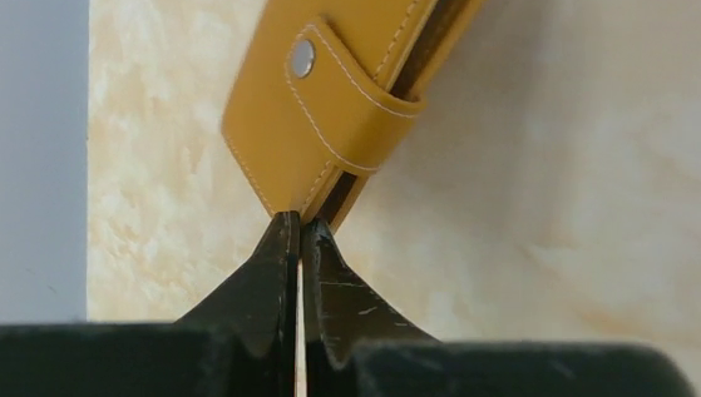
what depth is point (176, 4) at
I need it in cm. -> The depth of point (176, 4) is 21.2 cm.
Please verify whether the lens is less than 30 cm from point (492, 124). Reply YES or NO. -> YES
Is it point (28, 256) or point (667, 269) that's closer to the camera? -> Of point (667, 269) and point (28, 256), the one nearer the lens is point (667, 269).
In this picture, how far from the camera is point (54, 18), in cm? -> The range from the camera to point (54, 18) is 28.9 cm.
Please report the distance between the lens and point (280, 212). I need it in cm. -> In this image, the depth of point (280, 212) is roughly 14.7 cm.
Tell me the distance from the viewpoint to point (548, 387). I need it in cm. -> The estimated depth of point (548, 387) from the camera is 3.2 cm.
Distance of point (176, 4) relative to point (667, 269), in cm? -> Measured point to point, point (667, 269) and point (176, 4) are 19.1 cm apart.
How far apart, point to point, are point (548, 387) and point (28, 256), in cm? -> The estimated distance from point (28, 256) to point (548, 387) is 36.2 cm.
